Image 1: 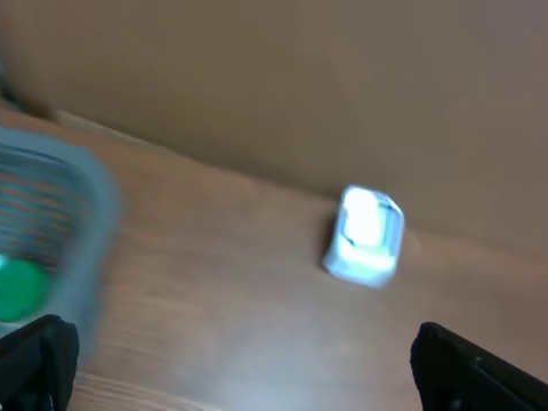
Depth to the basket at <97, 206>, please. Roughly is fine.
That's 27 cm.
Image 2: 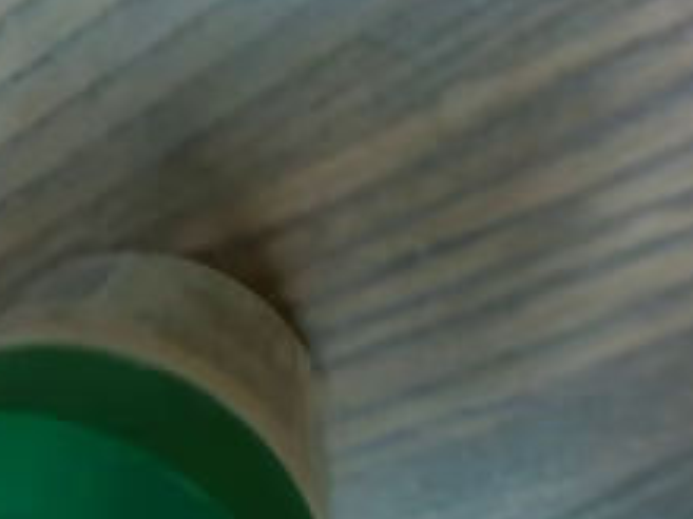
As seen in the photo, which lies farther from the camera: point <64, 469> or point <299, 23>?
My answer is point <299, 23>.
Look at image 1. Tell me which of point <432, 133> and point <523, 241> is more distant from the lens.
The more distant is point <523, 241>.
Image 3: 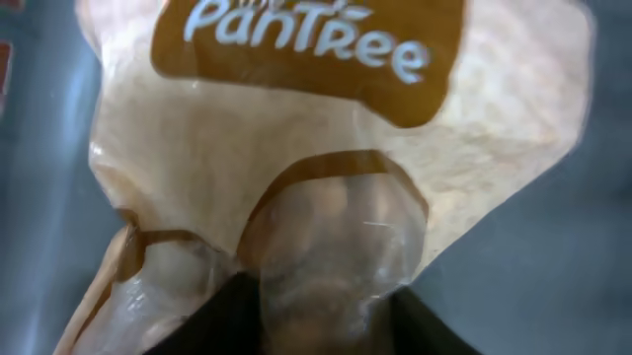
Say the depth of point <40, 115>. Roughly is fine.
Around 11 cm.
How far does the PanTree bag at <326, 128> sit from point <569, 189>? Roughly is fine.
Approximately 8 cm.
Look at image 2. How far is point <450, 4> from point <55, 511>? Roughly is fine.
Around 11 cm, point to point.
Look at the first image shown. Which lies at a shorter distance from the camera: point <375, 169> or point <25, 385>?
It's point <25, 385>.
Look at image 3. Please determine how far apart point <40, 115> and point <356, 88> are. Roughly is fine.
roughly 11 cm
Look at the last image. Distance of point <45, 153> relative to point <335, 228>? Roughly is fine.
That's roughly 11 cm.
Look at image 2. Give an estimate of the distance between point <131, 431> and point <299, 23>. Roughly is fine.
That's roughly 9 cm.
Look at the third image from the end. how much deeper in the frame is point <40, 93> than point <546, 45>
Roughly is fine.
It's 22 cm farther away.
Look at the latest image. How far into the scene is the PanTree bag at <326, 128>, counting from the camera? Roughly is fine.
Roughly 9 cm from the viewpoint.
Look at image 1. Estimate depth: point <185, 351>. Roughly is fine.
50 cm from the camera.
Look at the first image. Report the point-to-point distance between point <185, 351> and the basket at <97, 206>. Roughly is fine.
Just about 30 cm.
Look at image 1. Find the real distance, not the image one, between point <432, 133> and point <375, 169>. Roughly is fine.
roughly 11 cm
